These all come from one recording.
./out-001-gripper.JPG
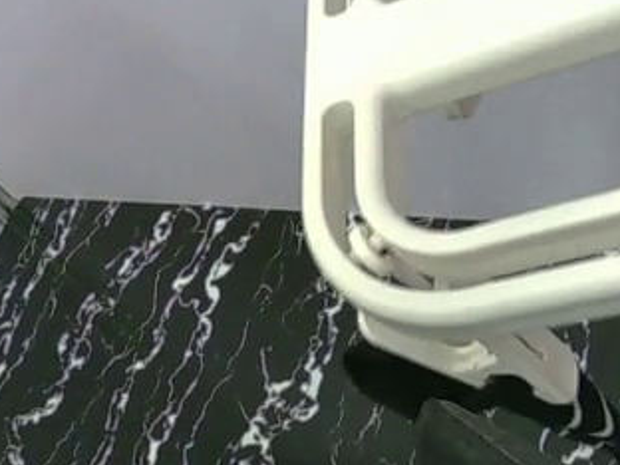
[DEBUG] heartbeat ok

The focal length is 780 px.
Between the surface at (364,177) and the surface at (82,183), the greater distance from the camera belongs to the surface at (82,183).
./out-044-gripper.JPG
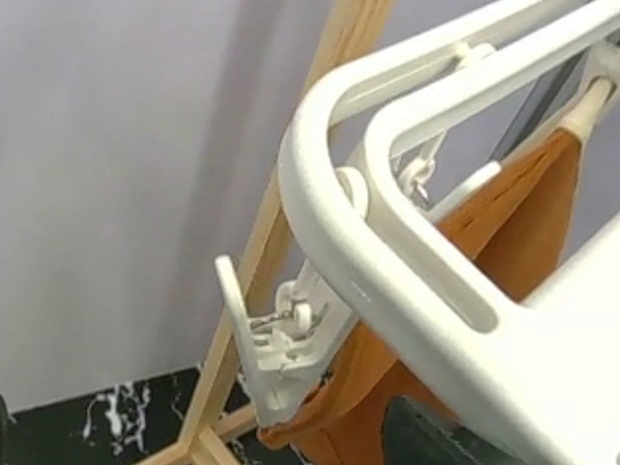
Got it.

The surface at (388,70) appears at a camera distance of 18 centimeters.
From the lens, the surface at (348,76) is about 17 centimeters away.
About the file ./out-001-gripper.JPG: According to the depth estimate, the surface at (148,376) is 74 centimeters from the camera.
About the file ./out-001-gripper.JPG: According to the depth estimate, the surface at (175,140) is 76 centimeters from the camera.
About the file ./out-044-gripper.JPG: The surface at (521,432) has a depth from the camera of 13 centimeters.
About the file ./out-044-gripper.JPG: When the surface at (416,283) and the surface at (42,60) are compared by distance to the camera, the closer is the surface at (416,283).
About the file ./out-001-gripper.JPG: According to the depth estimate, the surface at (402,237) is 16 centimeters from the camera.
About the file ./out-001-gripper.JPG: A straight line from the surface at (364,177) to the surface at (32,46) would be 63 centimeters long.
